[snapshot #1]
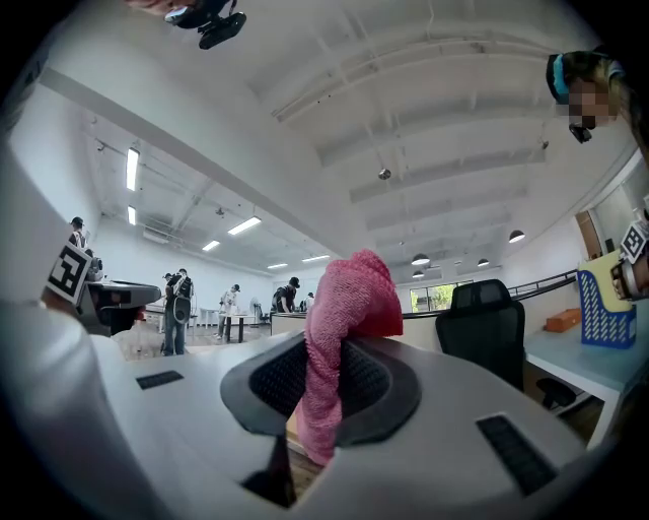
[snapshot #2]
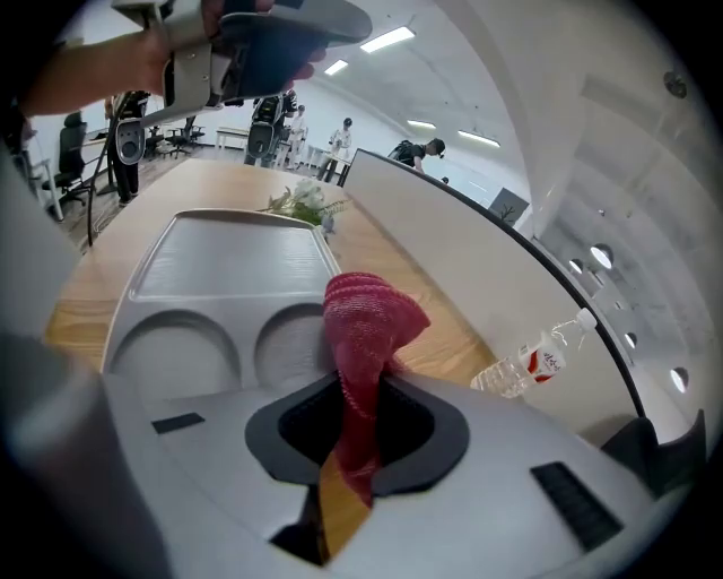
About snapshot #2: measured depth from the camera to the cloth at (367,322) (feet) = 0.3
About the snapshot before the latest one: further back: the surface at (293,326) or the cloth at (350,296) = surface at (293,326)
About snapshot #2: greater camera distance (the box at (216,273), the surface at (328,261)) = surface at (328,261)
